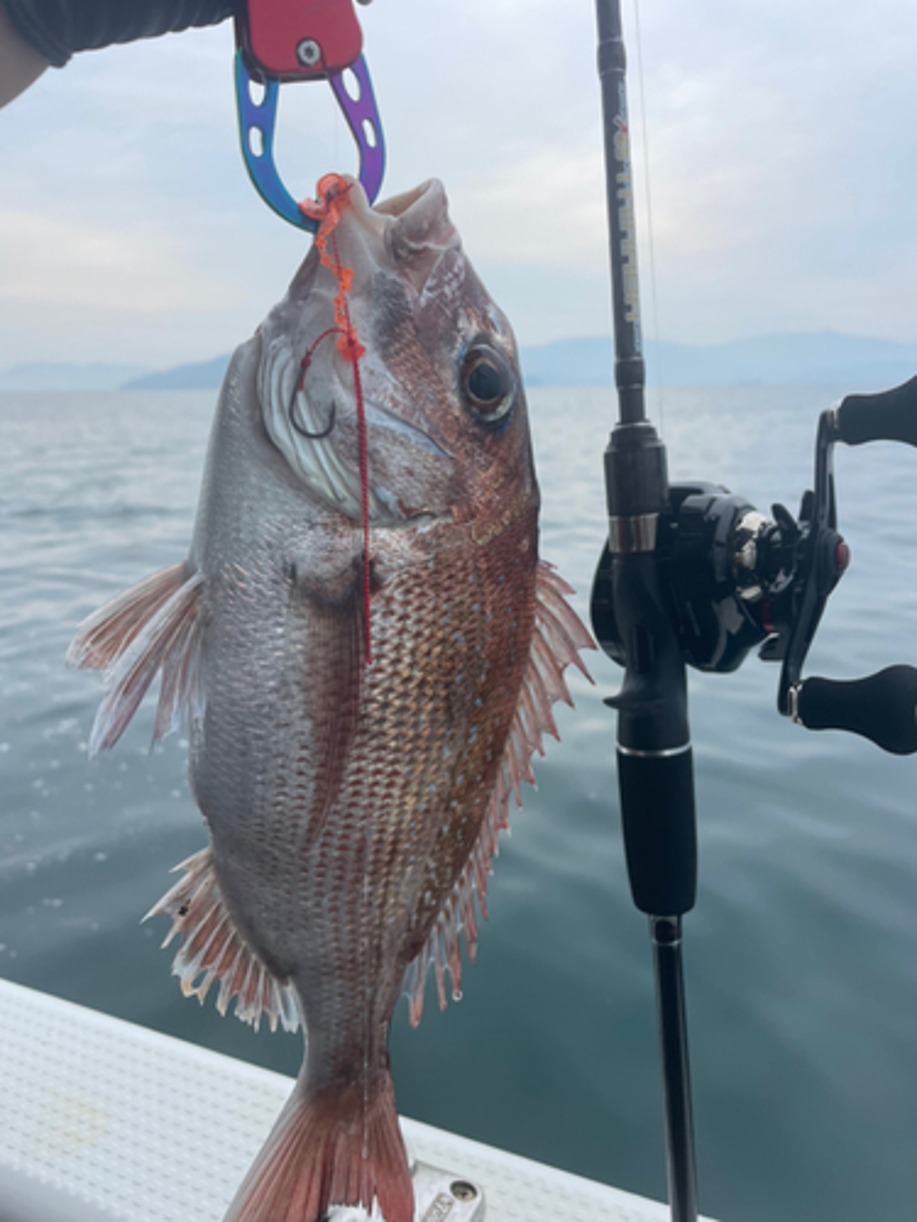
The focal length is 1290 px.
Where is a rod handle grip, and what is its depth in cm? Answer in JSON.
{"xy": [659, 832], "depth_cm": 42.9}
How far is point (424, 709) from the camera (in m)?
0.374
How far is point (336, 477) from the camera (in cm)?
36.5
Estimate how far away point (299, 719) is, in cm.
36.8
